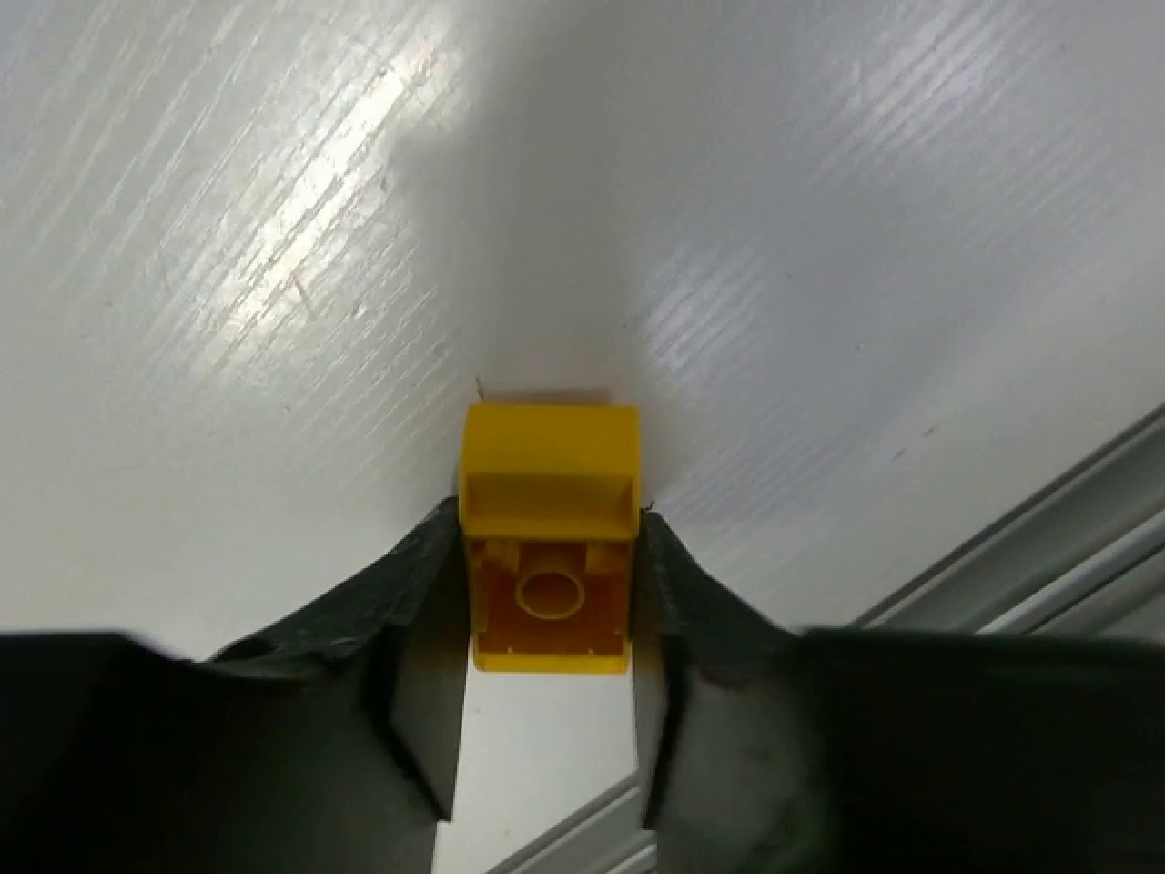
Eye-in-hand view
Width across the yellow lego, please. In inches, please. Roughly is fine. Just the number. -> 1
